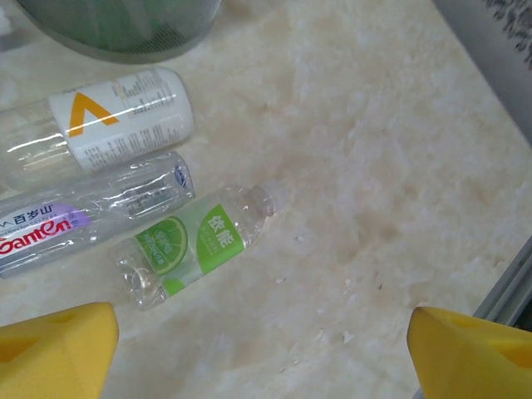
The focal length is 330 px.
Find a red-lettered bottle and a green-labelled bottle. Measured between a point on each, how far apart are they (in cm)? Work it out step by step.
Red-lettered bottle: at (91, 215), depth ≈ 24.3 cm
Green-labelled bottle: at (195, 249), depth ≈ 25.8 cm
Offset in the image plane ≈ 8.0 cm
Depth offset = 25.8 - 24.3 = 1.5 cm
Distance = √(offset in the image plane² + depth offset²) = √(8.0² + 1.5²) = 8.1 cm
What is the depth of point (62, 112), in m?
0.239
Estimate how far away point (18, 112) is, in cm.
24.1
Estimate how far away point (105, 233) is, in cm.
25.9
